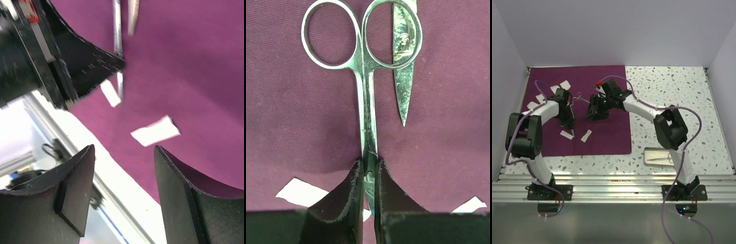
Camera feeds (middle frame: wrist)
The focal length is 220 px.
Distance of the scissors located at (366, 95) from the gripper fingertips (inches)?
Approximately 2.0 inches.
